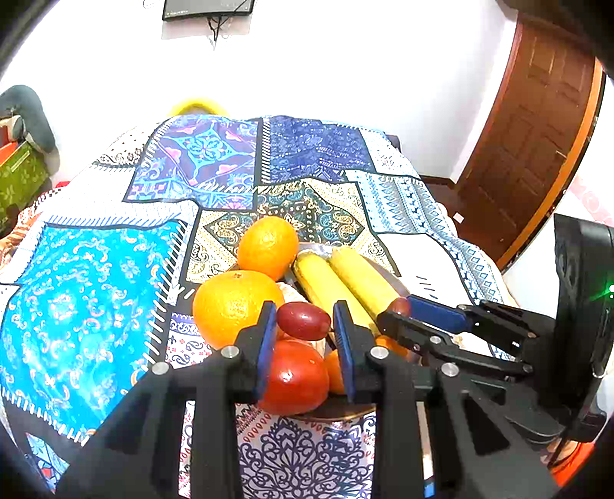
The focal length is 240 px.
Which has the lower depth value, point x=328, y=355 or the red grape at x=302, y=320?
red grape at x=302, y=320
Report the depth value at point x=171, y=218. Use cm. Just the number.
24.1
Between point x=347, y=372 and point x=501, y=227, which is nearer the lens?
point x=347, y=372
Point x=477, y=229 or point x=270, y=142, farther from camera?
point x=477, y=229
